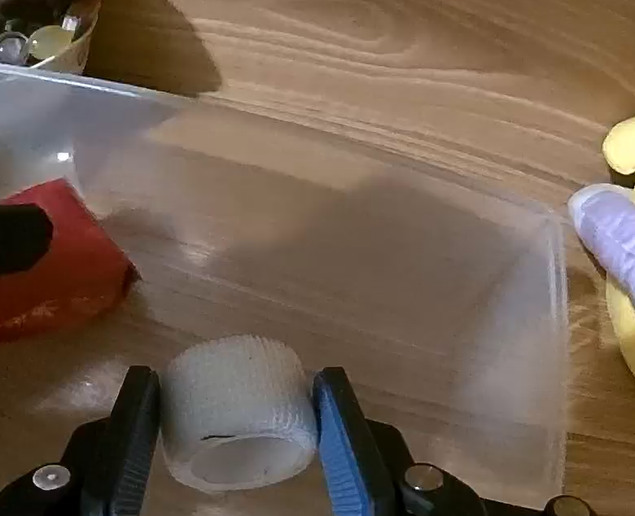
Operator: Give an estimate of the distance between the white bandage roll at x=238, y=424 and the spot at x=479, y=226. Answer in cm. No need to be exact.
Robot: Close to 10 cm.
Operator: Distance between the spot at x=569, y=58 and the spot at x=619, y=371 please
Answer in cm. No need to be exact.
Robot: About 16 cm apart.
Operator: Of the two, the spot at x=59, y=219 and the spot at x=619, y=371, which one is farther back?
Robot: Farther: the spot at x=619, y=371
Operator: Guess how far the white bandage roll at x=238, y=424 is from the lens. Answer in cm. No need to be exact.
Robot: It's 10 cm away.
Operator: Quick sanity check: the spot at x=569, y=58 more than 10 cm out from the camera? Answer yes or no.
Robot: Yes
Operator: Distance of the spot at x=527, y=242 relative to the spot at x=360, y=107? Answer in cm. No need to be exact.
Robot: Looks like 15 cm.
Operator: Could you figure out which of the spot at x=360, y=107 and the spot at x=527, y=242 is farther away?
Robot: That would be the spot at x=360, y=107.
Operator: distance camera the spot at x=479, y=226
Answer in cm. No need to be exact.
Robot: Approximately 16 cm.
